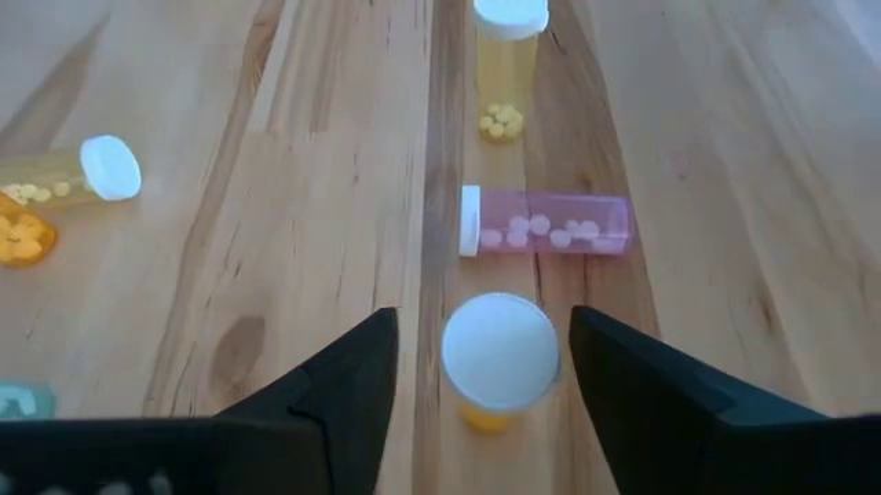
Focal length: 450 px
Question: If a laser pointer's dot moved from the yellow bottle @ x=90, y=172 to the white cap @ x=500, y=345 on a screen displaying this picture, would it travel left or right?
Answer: right

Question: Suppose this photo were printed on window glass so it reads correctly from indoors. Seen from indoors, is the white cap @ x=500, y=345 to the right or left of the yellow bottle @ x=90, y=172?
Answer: right

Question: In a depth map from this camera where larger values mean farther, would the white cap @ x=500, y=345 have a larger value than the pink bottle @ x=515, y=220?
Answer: no

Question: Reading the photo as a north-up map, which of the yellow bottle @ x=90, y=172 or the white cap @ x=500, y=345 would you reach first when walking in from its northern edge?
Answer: the yellow bottle

